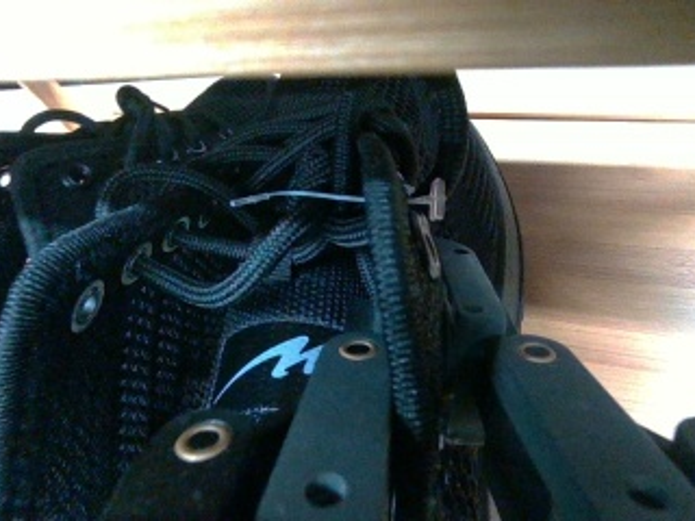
Input: the spot at x=607, y=300 further from lens than the spot at x=585, y=116
Output: no
Input: Could you tell me how far apart the spot at x=652, y=198 and the spot at x=604, y=354 really are? No need to be exact.
Output: 9 cm
Input: From where the camera stands, is the spot at x=652, y=198 or the spot at x=365, y=417 closer?
Output: the spot at x=365, y=417
Input: In three-dimensional space, how far apart are the spot at x=459, y=389 and the spot at x=585, y=116? No need to be exact.
Output: 24 cm
Input: Tell me the distance from the viewpoint to the spot at x=604, y=354. No need to be exact.
Output: 18 cm
